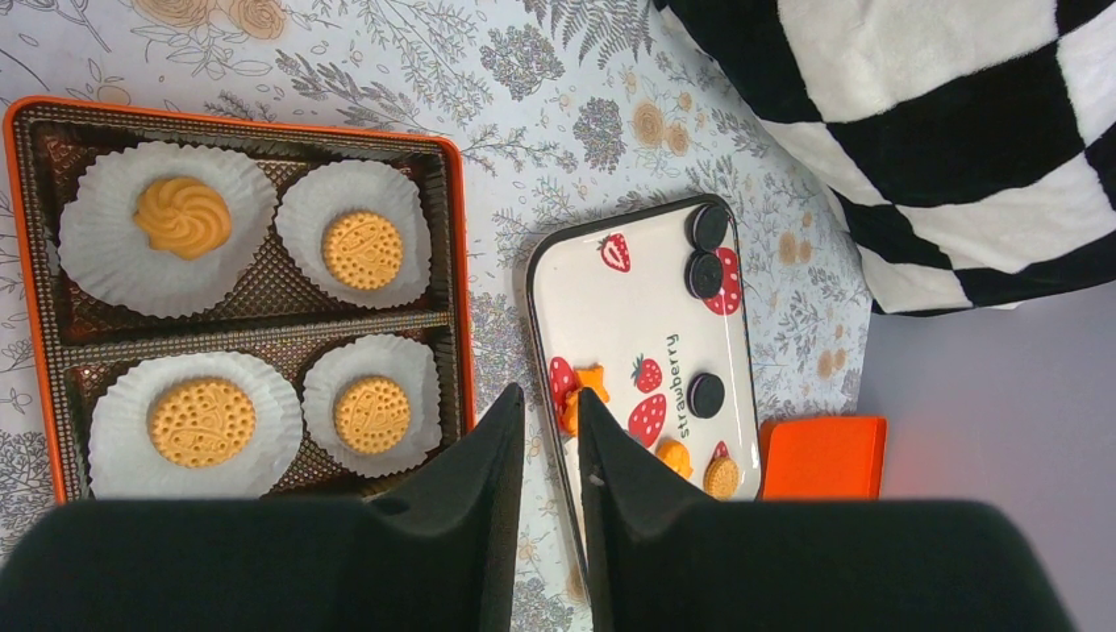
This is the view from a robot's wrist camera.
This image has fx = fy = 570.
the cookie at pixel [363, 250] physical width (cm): 4.7
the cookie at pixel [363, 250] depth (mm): 343
